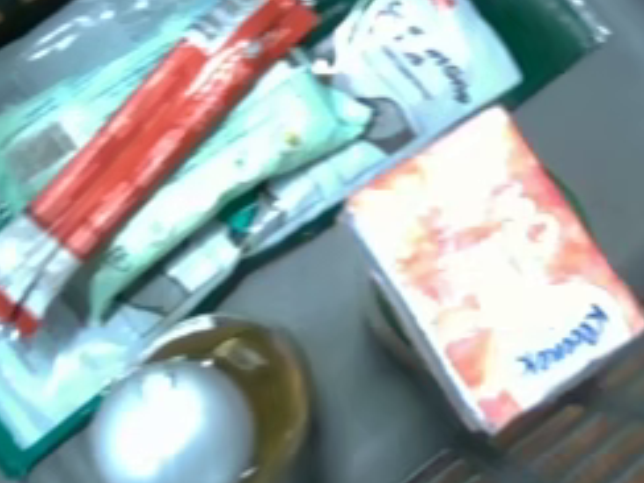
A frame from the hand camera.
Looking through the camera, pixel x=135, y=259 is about 0.30 meters away.
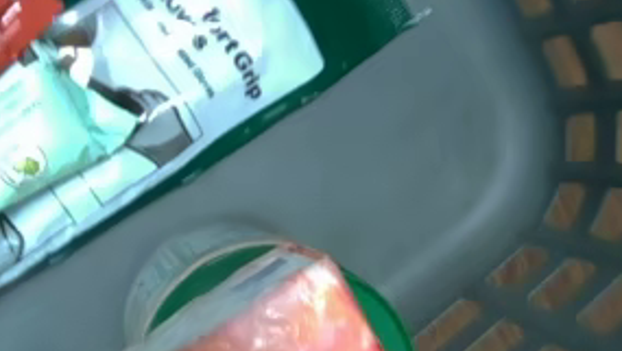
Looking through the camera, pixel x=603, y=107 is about 0.24 meters away.
